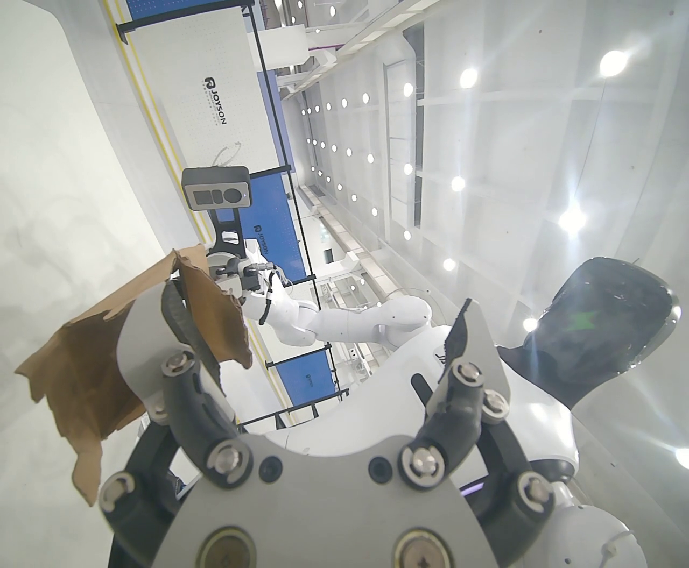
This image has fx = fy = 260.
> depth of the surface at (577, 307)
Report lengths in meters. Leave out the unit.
0.41
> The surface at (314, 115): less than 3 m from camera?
No.
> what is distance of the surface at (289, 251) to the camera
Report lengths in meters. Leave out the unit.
3.30
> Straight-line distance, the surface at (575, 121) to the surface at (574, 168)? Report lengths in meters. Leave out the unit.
0.58
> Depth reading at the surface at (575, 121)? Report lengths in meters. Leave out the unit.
2.95
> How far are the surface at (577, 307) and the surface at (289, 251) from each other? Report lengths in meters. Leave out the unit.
3.08
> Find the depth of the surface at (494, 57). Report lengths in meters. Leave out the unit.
3.44
